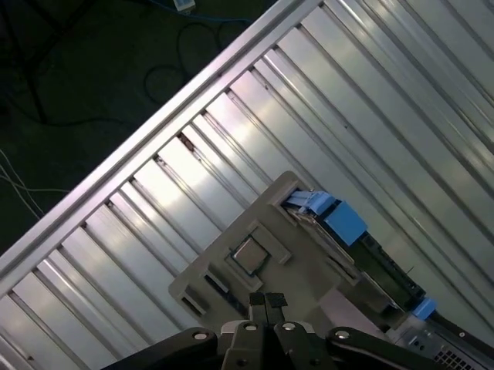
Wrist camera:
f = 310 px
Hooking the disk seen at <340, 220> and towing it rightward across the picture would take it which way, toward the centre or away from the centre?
away from the centre
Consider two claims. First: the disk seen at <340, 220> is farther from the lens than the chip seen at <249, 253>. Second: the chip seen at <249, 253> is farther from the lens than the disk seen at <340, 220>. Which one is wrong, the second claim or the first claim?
the first claim
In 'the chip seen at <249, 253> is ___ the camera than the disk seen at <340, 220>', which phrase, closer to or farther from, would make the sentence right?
farther from
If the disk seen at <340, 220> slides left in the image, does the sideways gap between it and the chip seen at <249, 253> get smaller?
yes
